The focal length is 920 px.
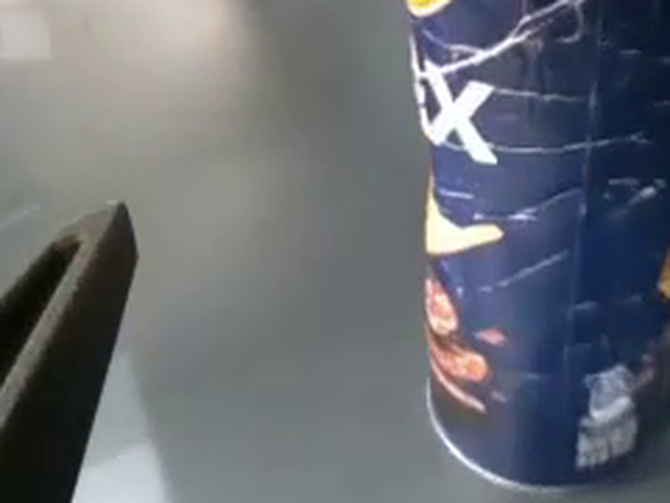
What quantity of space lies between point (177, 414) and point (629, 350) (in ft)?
0.437

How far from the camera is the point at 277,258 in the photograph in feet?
0.982

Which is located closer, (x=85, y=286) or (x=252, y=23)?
(x=85, y=286)

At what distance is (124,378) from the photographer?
277 mm

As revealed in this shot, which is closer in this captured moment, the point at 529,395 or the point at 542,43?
the point at 542,43

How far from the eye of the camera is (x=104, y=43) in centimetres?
39.4

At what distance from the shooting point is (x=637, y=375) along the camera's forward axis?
0.197 meters

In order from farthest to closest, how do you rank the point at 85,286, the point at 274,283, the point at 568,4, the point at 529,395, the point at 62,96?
the point at 62,96
the point at 274,283
the point at 529,395
the point at 568,4
the point at 85,286

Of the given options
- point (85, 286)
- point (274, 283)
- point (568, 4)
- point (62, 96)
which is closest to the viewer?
point (85, 286)

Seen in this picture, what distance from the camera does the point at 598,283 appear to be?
0.171 m

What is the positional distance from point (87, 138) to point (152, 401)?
12.6 centimetres

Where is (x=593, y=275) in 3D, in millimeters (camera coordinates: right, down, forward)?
(49, 5, 169)

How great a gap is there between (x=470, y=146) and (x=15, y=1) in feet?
1.086

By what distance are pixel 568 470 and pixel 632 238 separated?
0.267ft

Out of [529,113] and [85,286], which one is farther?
[529,113]

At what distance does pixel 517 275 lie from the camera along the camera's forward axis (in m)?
0.172

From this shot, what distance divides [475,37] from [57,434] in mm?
82

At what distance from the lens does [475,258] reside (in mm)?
174

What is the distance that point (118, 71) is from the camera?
1.245 feet

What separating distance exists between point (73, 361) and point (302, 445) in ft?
0.503

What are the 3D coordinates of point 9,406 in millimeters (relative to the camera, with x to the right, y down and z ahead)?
(-31, 15, 91)

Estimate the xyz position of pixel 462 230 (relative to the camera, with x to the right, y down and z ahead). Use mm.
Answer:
(24, -4, 171)

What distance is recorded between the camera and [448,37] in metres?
0.141
